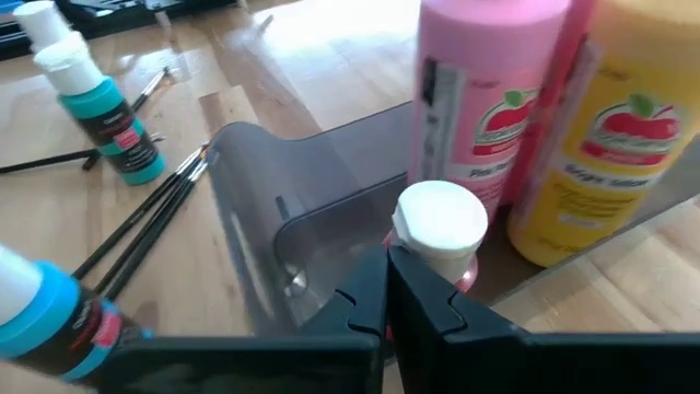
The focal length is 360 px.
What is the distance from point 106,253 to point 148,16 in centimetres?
38.3

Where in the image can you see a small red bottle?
(440,224)

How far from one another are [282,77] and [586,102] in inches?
11.70

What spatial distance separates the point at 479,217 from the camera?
0.105m

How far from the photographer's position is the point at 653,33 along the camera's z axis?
104mm

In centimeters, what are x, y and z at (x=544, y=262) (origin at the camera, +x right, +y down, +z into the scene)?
(10.2, 3.6, 19.2)

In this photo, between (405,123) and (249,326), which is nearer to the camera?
(249,326)

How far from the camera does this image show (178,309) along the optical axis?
0.202 metres

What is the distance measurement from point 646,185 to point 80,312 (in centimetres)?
23.5

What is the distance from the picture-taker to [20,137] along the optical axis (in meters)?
0.324

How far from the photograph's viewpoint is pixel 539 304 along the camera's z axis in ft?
0.618

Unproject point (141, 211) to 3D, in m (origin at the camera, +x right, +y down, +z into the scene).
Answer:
(-0.154, 0.011, 0.251)

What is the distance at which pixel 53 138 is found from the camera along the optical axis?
320mm

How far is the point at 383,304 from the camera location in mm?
68

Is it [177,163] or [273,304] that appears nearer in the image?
[273,304]

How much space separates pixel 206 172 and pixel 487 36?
0.768 ft

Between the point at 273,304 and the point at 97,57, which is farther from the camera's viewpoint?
the point at 97,57

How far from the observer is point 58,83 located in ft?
0.690
